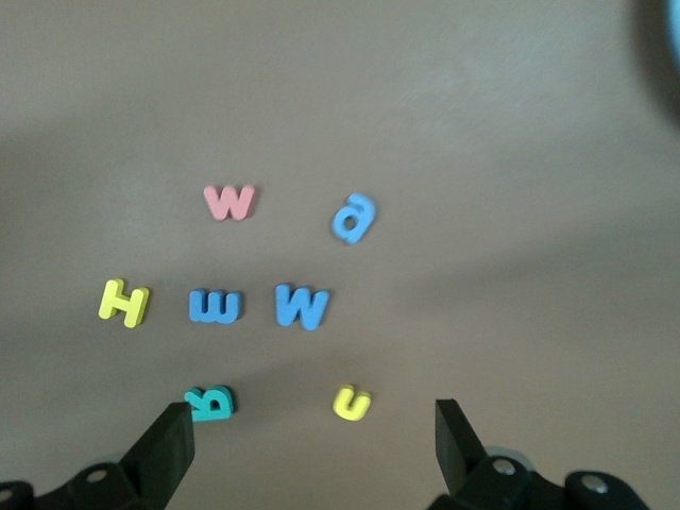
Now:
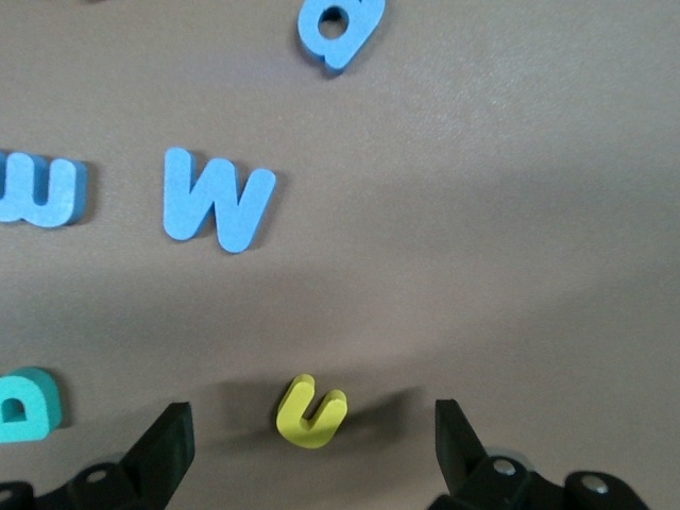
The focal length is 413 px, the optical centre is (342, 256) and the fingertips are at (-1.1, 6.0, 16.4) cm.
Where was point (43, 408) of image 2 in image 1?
[227, 404]
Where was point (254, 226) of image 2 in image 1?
[319, 317]
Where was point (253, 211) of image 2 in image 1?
[318, 310]
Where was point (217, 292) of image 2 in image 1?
[301, 348]
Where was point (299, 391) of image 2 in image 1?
[343, 392]
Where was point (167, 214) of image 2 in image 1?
[278, 315]
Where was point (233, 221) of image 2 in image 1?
[309, 316]
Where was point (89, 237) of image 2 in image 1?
[243, 326]
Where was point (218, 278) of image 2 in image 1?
[302, 342]
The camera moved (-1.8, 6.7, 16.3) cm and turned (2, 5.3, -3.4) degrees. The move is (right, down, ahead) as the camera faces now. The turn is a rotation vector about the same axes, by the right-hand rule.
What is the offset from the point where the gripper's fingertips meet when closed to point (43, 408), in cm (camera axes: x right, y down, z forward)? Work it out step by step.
Same point in image 1: (227, 404)
Lens distortion: small
With the camera's turn undone = (227, 404) rotated by (-2, -5.3, 3.4) degrees = (173, 417)
Parallax in x = 173 − 43 = 130 px
Pixels from centre = 173 − 342 = -169 px
Depth = (focal length × move right − pixels from centre × move ahead) / parallax = (413 × (-1.8) − (-169) × 16.3) / 130 = (-743.4 − (-2754.7)) / 130 = 2011.3 / 130 = 15.5 cm
Right of the camera ≈ -11.4 cm
Down from the camera ≈ 5.8 cm
From the fingertips = (right, down, depth) − fingertips = (-11.4, 5.8, 15.5) − (-1.1, 6.0, 16.4) = (-10.3, -0.2, -0.9) cm
Is that point where the fingertips would close? no
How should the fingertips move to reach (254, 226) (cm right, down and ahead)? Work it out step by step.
Same point in image 1: (319, 317)
Lens distortion: small
With the camera's turn undone = (319, 317) rotated by (-2, -5.3, 3.4) degrees = (276, 330)
Parallax in y = 330 − 226 = 104 px
Pixels from centre = 330 − 256 = 74 px
Depth = (focal length × move down − pixels from centre × move ahead) / parallax = (413 × 6.7 − 74 × 16.3) / 104 = (2767.1 − 1206.2) / 104 = 1560.9 / 104 = 15.0 cm
Right of the camera = (x − centre x) × depth / focal length = (254 − 342) × 15.0 / 413 = -3.2 cm
Down from the camera = (y − centre y) × depth / focal length = (226 − 256) × 15.0 / 413 = -1.1 cm
From the fingertips = (right, down, depth) − fingertips = (-3.2, -1.1, 15.0) − (-1.1, 6.0, 16.4) = (-2.1, -7.1, -1.4) cm
Is that point where the fingertips would close? no
